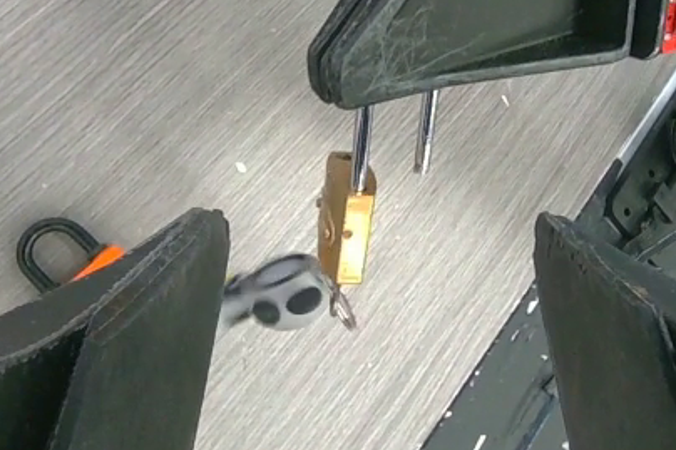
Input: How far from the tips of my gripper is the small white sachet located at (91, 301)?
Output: Not in frame
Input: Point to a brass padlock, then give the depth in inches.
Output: (348, 223), 6.6 inches
